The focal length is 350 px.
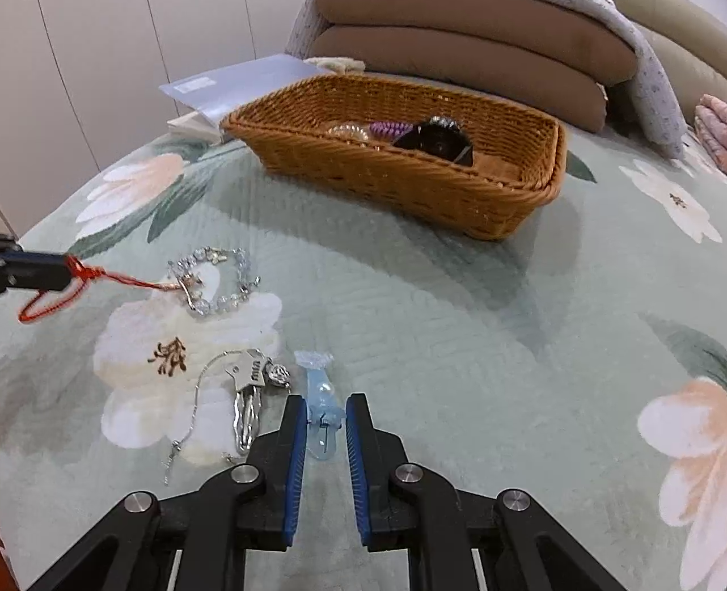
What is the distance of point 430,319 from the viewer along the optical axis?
0.203 m

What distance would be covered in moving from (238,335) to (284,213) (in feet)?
0.395

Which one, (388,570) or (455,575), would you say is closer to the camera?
(455,575)

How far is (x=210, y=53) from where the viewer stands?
3.301 ft

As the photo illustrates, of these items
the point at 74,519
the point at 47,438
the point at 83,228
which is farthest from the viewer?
the point at 83,228

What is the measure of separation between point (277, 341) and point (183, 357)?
0.059m

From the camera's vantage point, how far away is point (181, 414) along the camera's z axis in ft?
0.529

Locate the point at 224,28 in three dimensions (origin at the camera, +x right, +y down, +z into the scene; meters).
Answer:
(-0.495, -1.054, 0.986)

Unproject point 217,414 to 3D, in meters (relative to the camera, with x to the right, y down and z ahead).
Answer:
(-0.075, 0.062, 0.163)

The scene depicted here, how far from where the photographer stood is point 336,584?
110 millimetres

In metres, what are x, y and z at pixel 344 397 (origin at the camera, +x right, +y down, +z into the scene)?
(-0.009, 0.051, 0.170)

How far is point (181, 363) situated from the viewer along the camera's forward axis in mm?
182

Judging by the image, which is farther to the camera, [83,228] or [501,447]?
[83,228]

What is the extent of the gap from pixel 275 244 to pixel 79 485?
21.1cm

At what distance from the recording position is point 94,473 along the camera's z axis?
0.432 ft

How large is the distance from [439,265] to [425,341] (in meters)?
0.062

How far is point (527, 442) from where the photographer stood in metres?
0.151

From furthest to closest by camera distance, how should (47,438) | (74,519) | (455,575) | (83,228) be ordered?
1. (83,228)
2. (47,438)
3. (74,519)
4. (455,575)

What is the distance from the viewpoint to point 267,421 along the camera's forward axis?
6.37 inches

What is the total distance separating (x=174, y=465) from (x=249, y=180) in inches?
10.46

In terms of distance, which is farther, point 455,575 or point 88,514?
point 88,514

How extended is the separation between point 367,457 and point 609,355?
0.185m

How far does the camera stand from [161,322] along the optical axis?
0.201 meters
